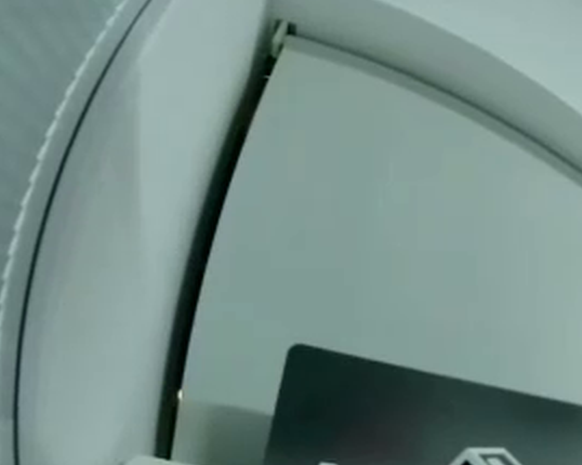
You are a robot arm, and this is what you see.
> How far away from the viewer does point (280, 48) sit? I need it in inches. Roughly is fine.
The estimated depth of point (280, 48) from the camera is 36 inches.
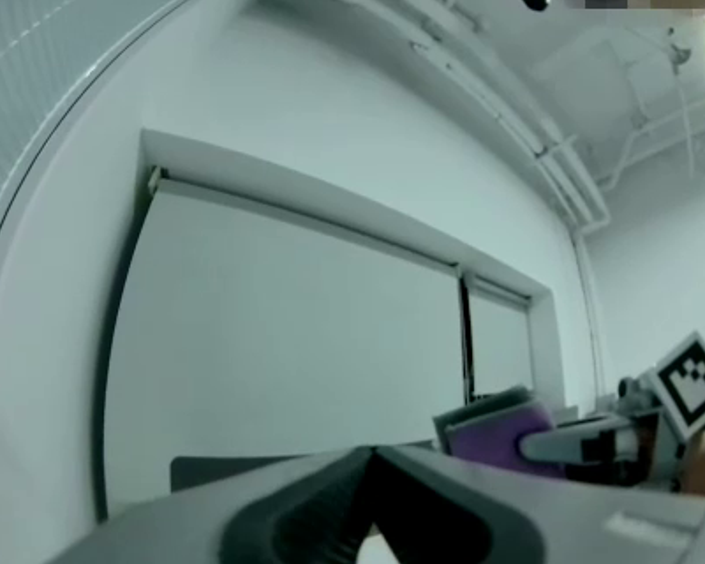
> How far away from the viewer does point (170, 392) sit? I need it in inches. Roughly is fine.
The estimated depth of point (170, 392) from the camera is 23 inches.
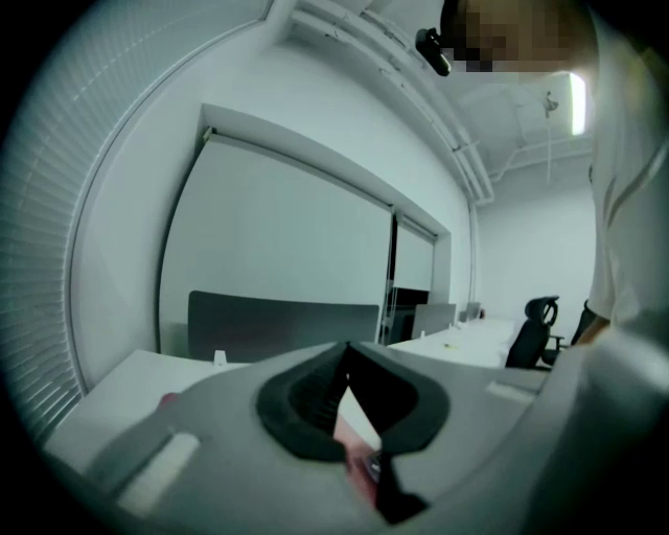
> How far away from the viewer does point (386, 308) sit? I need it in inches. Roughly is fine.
The estimated depth of point (386, 308) from the camera is 47 inches.
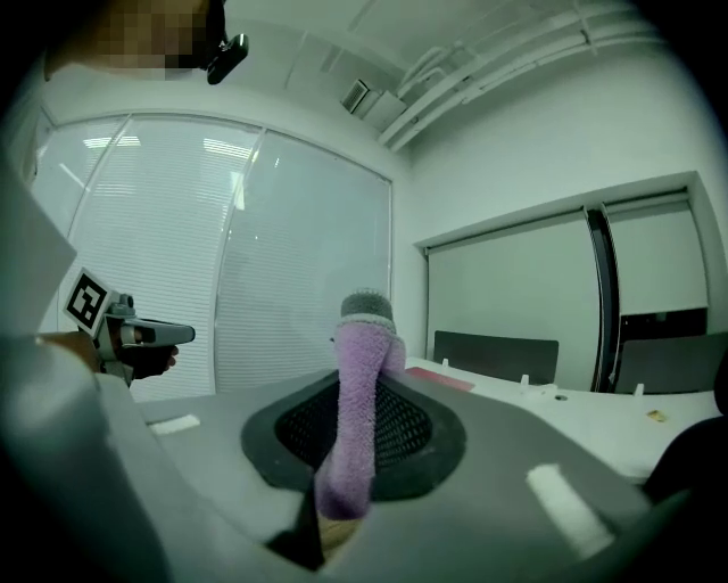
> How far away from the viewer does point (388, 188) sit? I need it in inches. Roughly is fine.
The estimated depth of point (388, 188) from the camera is 62 inches.
